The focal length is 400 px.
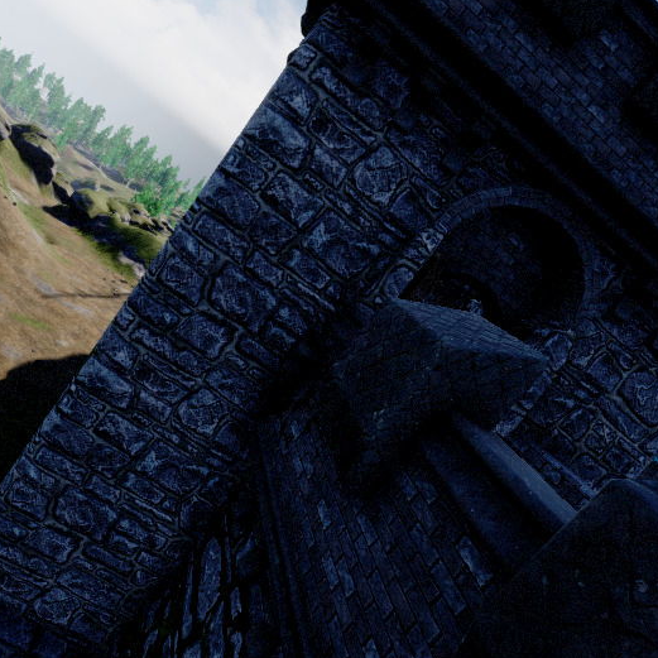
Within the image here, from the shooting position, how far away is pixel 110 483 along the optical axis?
729cm

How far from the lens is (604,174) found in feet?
19.8

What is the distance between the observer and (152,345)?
21.9ft

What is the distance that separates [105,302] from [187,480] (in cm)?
2200

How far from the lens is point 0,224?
21.9 metres

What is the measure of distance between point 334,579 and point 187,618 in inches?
159

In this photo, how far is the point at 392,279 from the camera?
6544 millimetres

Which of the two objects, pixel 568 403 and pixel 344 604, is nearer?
pixel 344 604

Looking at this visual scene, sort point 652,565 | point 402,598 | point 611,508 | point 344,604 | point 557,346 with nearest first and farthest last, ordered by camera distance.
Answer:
point 652,565 → point 611,508 → point 402,598 → point 344,604 → point 557,346

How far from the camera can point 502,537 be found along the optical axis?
10.1 feet

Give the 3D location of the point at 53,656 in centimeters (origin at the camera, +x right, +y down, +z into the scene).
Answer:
(-523, 617, 787)

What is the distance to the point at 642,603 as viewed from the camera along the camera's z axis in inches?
78.6

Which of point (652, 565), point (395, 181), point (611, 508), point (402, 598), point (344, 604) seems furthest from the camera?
point (395, 181)

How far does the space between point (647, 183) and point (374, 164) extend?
13.7 feet

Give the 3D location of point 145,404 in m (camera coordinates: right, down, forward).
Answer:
(-3.16, 1.28, 6.96)

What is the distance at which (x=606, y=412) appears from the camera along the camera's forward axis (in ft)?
25.5

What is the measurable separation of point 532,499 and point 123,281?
33255 millimetres

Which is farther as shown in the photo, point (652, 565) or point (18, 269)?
point (18, 269)

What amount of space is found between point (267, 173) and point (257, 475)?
15.3 feet

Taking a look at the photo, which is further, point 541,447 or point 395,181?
point 541,447

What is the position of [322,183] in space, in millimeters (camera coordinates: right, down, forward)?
(-105, -2296, 6229)

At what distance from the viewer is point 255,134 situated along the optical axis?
6004 millimetres

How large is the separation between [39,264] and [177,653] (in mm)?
24327
